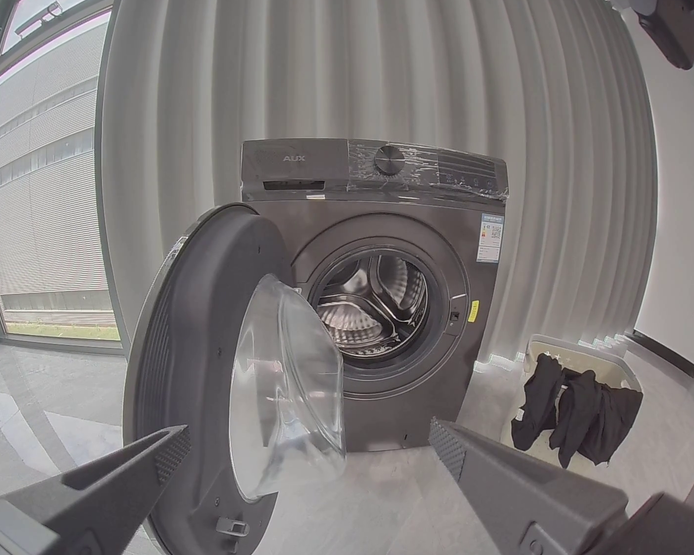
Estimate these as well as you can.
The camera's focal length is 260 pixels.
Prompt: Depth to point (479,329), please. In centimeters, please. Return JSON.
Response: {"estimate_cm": 62.1}

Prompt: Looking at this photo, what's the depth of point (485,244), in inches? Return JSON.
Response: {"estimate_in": 22.3}

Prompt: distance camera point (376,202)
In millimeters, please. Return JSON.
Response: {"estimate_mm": 514}

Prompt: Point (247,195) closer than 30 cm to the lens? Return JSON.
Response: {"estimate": false}

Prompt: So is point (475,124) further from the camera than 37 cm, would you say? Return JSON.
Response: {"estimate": true}

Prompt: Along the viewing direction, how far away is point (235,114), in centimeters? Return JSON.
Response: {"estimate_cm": 76.5}

